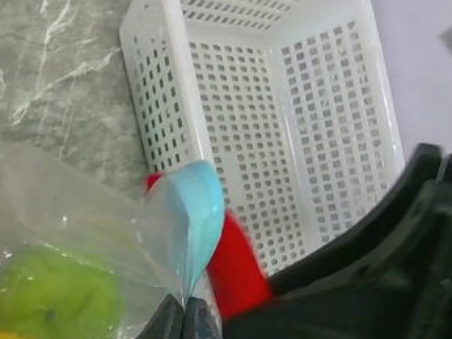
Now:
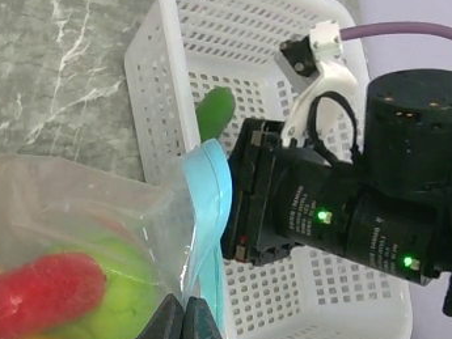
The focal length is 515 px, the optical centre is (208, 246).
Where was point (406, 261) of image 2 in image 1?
moved
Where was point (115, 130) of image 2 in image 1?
[108, 107]
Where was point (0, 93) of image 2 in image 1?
out of view
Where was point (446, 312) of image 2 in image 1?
moved
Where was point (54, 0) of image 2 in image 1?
out of view
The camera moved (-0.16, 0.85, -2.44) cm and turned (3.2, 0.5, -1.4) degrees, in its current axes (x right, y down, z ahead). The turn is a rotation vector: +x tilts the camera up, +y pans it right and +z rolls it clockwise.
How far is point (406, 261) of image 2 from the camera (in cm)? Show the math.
Same point in image 1: it moved, so can't triangulate
Estimated depth: about 29.7 cm
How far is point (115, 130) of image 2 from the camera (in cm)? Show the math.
Same point in image 1: (108, 107)
Lens distortion: small
With the camera's turn undone = (108, 107) rotated by (-3.2, -0.5, 1.4) degrees = (108, 135)
Disparity in x = 108 - 115 = -7 px, too small to triangulate
Estimated depth: about 42.4 cm
